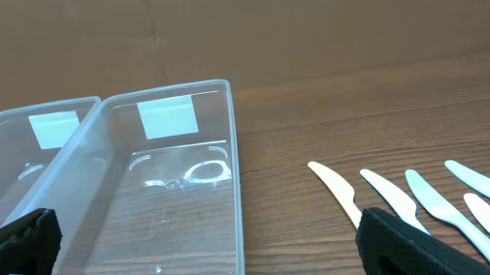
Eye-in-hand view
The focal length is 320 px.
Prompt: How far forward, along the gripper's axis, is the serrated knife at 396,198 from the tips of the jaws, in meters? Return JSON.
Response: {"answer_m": 0.188}

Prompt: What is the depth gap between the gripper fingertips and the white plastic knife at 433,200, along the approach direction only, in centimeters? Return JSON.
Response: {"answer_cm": 17.7}

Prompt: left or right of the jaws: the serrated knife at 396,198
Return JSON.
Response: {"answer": "right"}

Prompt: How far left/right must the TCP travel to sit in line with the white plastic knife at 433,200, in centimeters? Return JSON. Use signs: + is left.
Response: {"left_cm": -23.0}

